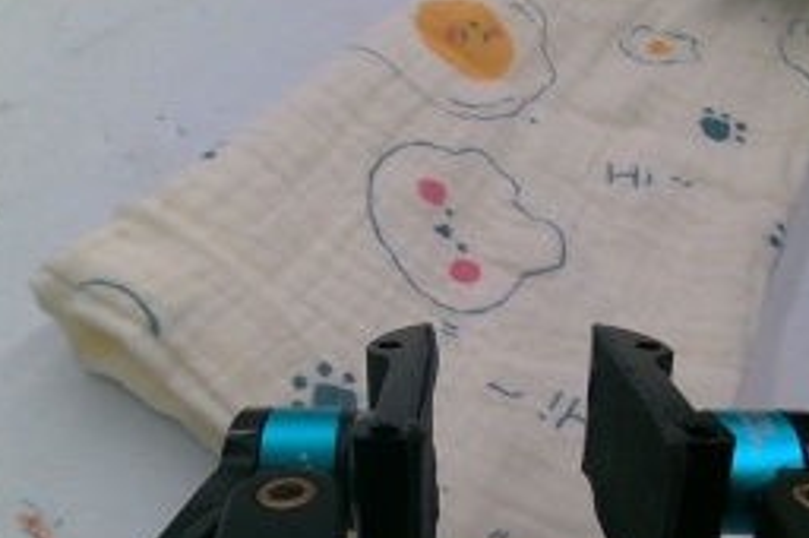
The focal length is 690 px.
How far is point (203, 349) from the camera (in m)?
0.14
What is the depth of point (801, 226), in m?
0.21
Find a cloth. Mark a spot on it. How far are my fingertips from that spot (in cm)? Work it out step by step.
Where the fingertips would meet: at (504, 396), depth ≈ 11.4 cm
Cloth: at (523, 181), depth ≈ 20.2 cm
Ahead = object depth - fingertip depth = 20.2 - 11.4 = 8.8 cm
Right of the fingertips ≈ 1.3 cm
Down from the fingertips ≈ -5.7 cm
Straight-line distance = √(ahead² + right² + down²) = √(8.8² + 1.3² + (-5.7)²) = 10.6 cm
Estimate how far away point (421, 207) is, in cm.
18.2
